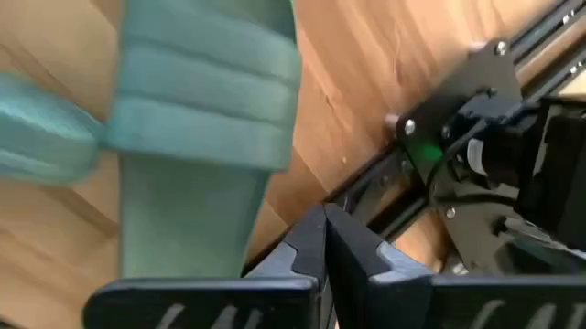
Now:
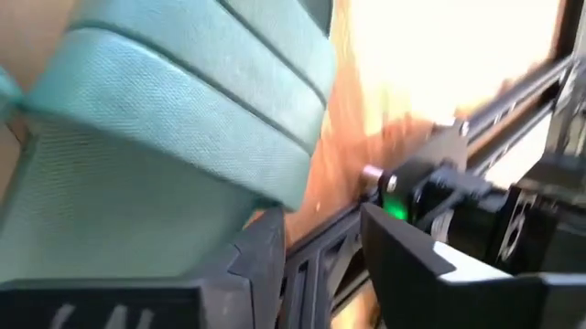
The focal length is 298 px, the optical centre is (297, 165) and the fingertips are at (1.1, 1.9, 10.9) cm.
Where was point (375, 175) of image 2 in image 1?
[395, 123]
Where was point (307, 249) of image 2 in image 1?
[340, 197]
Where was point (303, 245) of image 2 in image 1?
[337, 194]
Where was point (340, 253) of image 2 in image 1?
[362, 199]
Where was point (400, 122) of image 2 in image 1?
[419, 61]
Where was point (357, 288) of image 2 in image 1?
[410, 218]
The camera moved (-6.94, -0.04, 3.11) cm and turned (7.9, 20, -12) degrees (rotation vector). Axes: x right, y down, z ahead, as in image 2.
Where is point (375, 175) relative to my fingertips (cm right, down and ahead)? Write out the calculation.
Match in image 1: (395, 123)
Lens distortion: small
Corrected for the turn = (395, 123) rotated by (-7.9, -20, 12) degrees = (290, 175)
Shift in x = 290 − 375 = -85 px
Pixels from centre = 290 − 297 = -7 px
Depth = (focal length × move right − pixels from centre × move ahead) ÷ shift = (298 × (-6.94) − (-7) × 3.11) ÷ (-85) = (-2068.12 − (-21.77)) ÷ (-85) = -2046.35 ÷ (-85) = 24.1 cm
Right of the camera = (x − centre x) × depth ÷ focal length = (375 − 297) × 24.1 ÷ 298 = 6.3 cm
Down from the camera = (y − centre y) × depth ÷ focal length = (175 − 165) × 24.1 ÷ 298 = 0.8 cm
Offset = (right, down, depth) − fingertips = (6.3, 0.8, 24.1) − (1.1, 1.9, 10.9) = (5.2, -1.1, 13.2) cm
If I closed now, would that point be between the fingertips? no
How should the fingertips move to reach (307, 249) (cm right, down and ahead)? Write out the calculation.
Match in image 1: (340, 197)
Lens distortion: small
Corrected for the turn = (340, 197) rotated by (-7.9, -20, 12) degrees = (223, 238)
Shift in x = 223 − 307 = -84 px
Pixels from centre = 223 − 297 = -74 px
Depth = (focal length × move right − pixels from centre × move ahead) ÷ shift = (298 × (-6.94) − (-74) × 3.11) ÷ (-84) = (-2068.12 − (-230.14)) ÷ (-84) = -1837.98 ÷ (-84) = 21.9 cm
Right of the camera = (x − centre x) × depth ÷ focal length = (307 − 297) × 21.9 ÷ 298 = 0.7 cm
Down from the camera = (y − centre y) × depth ÷ focal length = (249 − 165) × 21.9 ÷ 298 = 6.2 cm
Offset = (right, down, depth) − fingertips = (0.7, 6.2, 21.9) − (1.1, 1.9, 10.9) = (-0.4, 4.3, 11.0) cm
If I closed now, would that point be between the fingertips? no
